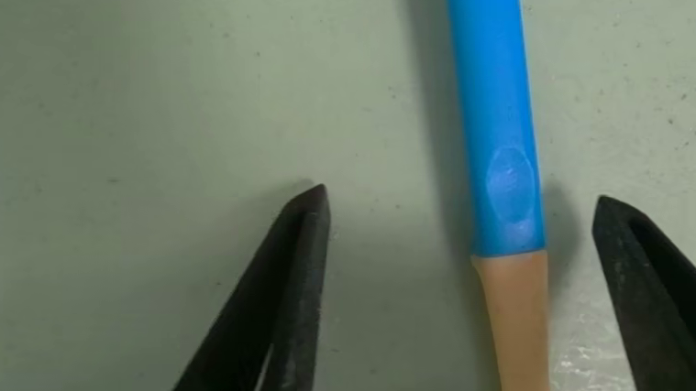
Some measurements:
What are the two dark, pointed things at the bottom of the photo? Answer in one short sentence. They appear to be the jaws of a gripper.
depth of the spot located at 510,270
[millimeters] 117
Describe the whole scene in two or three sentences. A long, narrow item, bright blue at the top and tan at the bottom, lies on a pale grey-green surface with small specks. Two dark, pointed gripper jaws reach in from the bottom and the right, one on either side of it.
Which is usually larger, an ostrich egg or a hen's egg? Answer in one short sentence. An ostrich egg is much larger than a hen's egg.
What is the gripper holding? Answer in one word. Nothing
